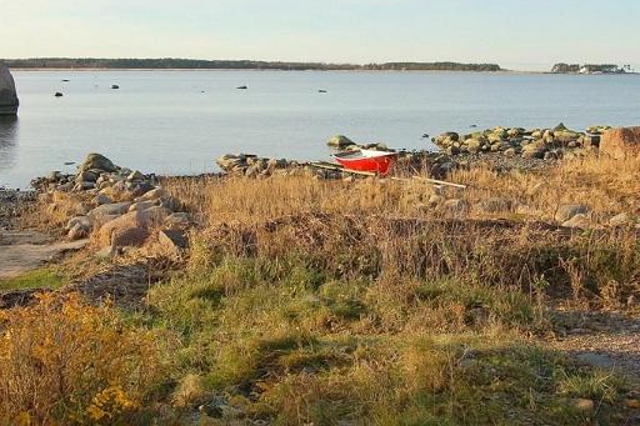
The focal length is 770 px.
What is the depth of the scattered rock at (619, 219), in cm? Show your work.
Edge pixels: (608, 222), (630, 217)
Physical span ~ 32.4 cm
Span in the image = sqrt((630 - 608)**2 + (222 - 217)**2) = 23 px
Distance from the camera = focal length * physical span / span in the image = 770 * 32.4 / 23 = 1084.7 cm
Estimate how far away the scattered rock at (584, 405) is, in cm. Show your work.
Edge pixels: (572, 403), (595, 406)
Physical span ~ 15.4 cm
Span in the image = sqrt((595 - 572)**2 + (406 - 403)**2) = 23 px
Distance from the camera = focal length * physical span / span in the image = 770 * 15.4 / 23 = 515.6 cm
